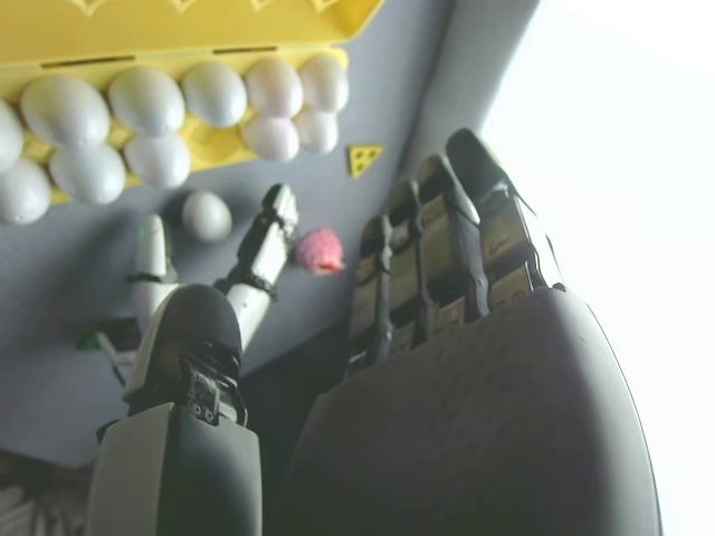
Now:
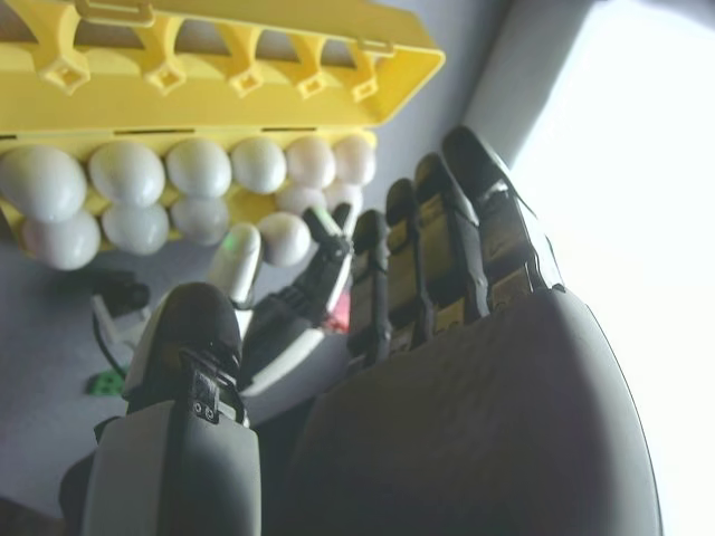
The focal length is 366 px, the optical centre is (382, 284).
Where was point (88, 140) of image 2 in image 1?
[13, 76]
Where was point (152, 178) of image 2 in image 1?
[95, 117]
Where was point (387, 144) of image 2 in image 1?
[360, 63]
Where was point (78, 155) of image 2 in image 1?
[5, 95]
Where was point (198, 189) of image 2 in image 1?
[149, 126]
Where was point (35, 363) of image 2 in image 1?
[15, 322]
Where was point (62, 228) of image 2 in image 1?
[4, 180]
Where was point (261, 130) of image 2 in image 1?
[213, 52]
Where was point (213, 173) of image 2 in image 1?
[164, 107]
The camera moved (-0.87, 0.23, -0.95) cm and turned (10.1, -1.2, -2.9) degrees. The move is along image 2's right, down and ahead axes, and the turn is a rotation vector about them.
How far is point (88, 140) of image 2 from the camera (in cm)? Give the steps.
Same point in image 1: (13, 76)
Lens distortion: too large to triangulate
Depth: about 21.5 cm
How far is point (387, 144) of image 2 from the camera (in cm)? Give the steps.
Same point in image 1: (360, 63)
Lens distortion: small
Corrected for the turn = (360, 63) rotated by (-10.1, 1.2, 2.9) degrees = (378, 143)
Shift in x = 378 - 387 = -9 px, too small to triangulate
Depth: about 41.1 cm
